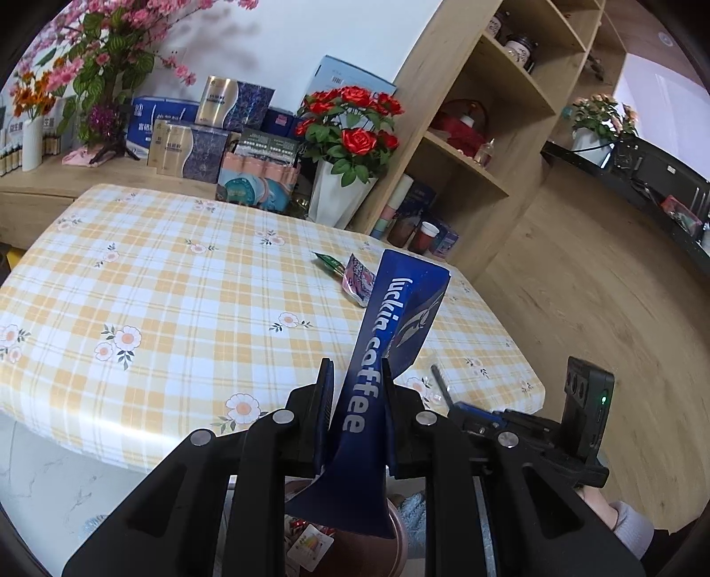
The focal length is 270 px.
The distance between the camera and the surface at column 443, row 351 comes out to 51.9 centimeters.
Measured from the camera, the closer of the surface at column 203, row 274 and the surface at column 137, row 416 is the surface at column 137, row 416.
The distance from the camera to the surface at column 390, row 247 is 81.7 centimeters.
